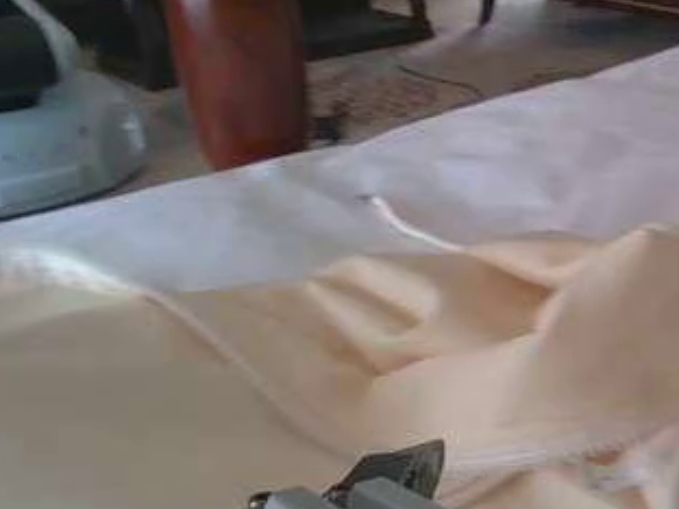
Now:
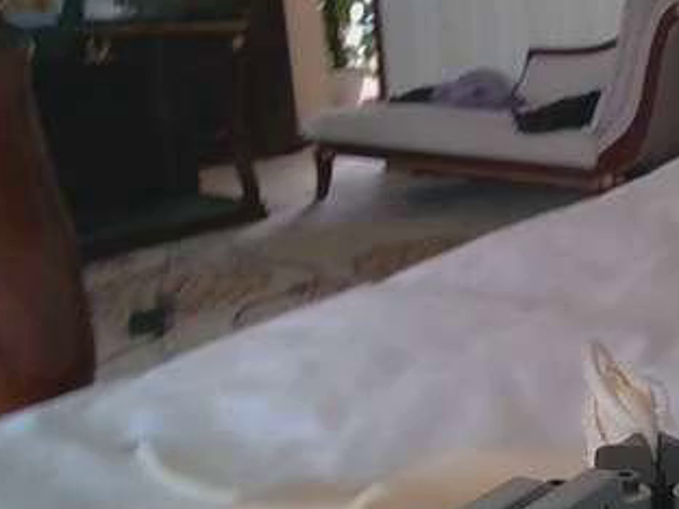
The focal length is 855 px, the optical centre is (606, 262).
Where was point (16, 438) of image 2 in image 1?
[262, 180]
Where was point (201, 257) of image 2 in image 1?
[371, 72]
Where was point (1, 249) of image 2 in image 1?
[234, 10]
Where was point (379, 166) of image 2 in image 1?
out of view
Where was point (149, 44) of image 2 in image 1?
out of view
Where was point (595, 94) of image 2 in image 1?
out of view
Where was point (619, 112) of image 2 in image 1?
out of view
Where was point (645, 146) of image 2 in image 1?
out of view
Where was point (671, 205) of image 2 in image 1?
out of view
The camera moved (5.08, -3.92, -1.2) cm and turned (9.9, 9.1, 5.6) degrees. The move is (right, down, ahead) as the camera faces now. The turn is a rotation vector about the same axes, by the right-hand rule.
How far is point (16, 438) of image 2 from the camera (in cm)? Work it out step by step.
Match in image 1: (262, 180)
Lens distortion: too large to triangulate
Depth by eye ≈ 46.6 cm
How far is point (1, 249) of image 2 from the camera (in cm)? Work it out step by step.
Match in image 1: (234, 10)
Lens distortion: too large to triangulate
Depth by eye ≈ 61.2 cm
